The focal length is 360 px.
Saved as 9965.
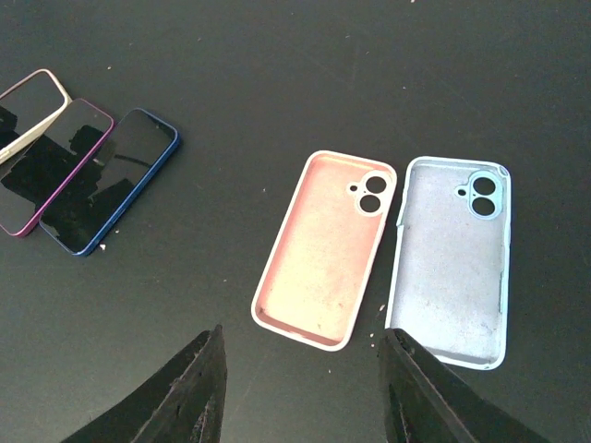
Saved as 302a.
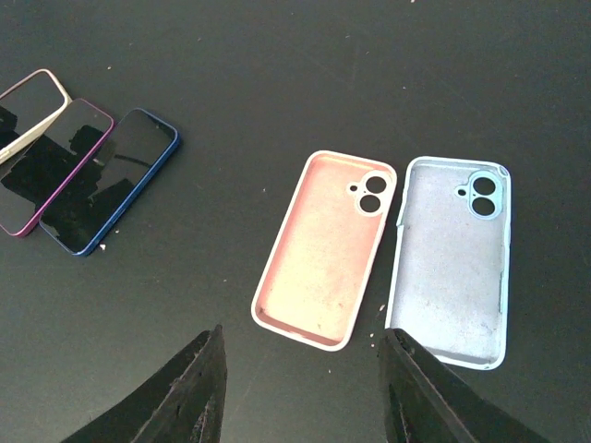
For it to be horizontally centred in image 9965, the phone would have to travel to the right.
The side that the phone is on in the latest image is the left.
